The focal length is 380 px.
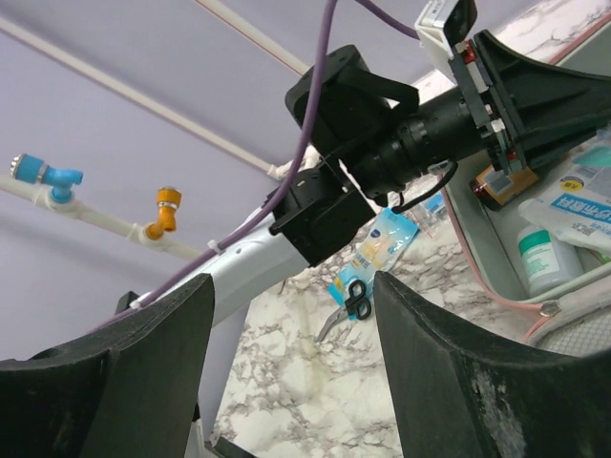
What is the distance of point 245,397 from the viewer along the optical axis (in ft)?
2.463

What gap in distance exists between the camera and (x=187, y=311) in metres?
0.114

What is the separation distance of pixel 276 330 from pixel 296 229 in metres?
0.495

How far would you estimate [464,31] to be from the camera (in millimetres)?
325

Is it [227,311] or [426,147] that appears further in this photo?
[227,311]

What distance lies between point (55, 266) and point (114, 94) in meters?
0.429

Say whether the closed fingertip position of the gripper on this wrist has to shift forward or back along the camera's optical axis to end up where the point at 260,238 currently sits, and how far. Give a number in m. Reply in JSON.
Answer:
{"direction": "forward", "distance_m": 0.172}

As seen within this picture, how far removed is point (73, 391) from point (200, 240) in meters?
0.909

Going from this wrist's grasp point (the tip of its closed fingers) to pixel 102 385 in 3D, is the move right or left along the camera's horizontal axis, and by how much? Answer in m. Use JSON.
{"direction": "left", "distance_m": 0.032}

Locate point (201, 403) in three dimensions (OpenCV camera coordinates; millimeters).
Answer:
(-243, 395, 854)

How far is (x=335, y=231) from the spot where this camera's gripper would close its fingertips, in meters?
0.175

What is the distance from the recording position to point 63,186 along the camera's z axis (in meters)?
0.525

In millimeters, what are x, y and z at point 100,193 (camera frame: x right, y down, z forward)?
(-466, -85, 836)

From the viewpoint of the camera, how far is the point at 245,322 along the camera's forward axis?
893mm

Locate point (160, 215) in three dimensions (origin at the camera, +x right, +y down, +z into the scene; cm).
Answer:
(-23.8, -2.6, 60.3)

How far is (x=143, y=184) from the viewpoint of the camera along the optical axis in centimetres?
89.1

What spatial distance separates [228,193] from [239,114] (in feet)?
0.686

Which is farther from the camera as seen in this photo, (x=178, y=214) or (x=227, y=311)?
(x=178, y=214)

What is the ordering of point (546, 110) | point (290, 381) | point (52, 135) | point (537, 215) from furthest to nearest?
point (52, 135), point (290, 381), point (537, 215), point (546, 110)

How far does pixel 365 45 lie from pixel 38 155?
0.707m

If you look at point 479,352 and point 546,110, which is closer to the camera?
point 479,352

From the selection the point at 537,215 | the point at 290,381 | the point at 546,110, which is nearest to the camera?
the point at 546,110

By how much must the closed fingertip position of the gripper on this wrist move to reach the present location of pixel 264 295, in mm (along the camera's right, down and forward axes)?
(-94, 130, 723)

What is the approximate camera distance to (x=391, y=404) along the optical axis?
18.15 inches

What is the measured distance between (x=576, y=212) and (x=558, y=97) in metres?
0.117

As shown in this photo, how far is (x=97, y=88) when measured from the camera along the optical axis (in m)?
0.882

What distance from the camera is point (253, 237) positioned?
32.6 cm
